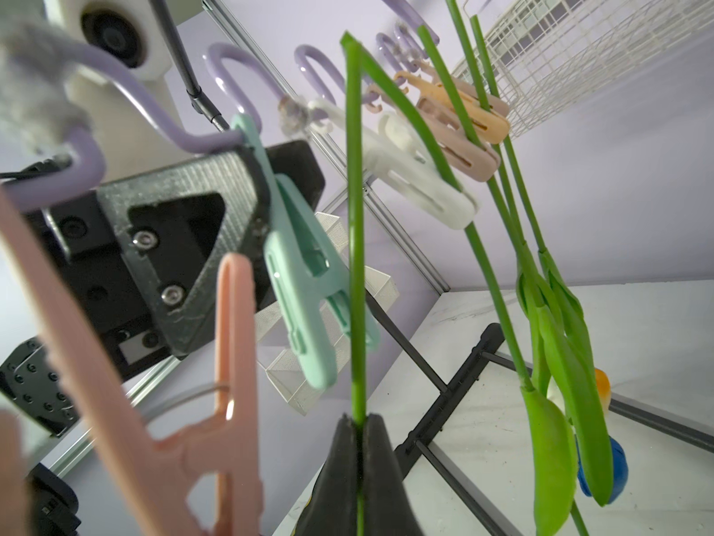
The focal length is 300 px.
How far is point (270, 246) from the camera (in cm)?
8.4
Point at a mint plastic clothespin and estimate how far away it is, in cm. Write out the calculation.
Pixel: (298, 252)
Endpoints: (265, 256), (328, 237)
Size in pixels = √((328 - 265)² + (256 - 237)²) = 66 px
Actual size ≈ 1.9 cm
Distance = focal length × actual size / size in pixels = 300 × 1.9 / 66 = 8.6 cm
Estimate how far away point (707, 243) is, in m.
0.379
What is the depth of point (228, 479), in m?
0.060
